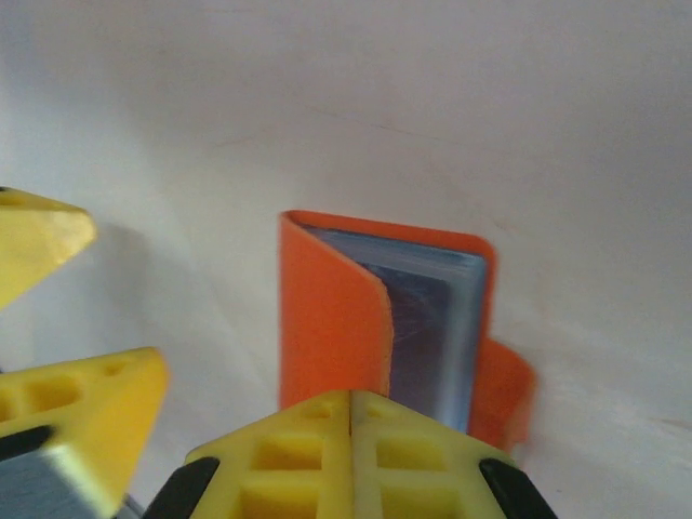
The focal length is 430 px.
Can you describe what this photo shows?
An orange holder with a clear, shiny rectangular insert sits on a pale, lightly scuffed surface. Yellow gripper fingers with black parts reach in from the bottom and left edges of the view.

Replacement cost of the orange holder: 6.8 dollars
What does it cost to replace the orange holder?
Replacing the orange holder costs 6.8 dollars.

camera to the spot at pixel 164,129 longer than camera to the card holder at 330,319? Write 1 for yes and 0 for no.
1

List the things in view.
Orange holder with clear insert, yellow gripper fingers, pale surface

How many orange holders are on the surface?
There is one orange holder.

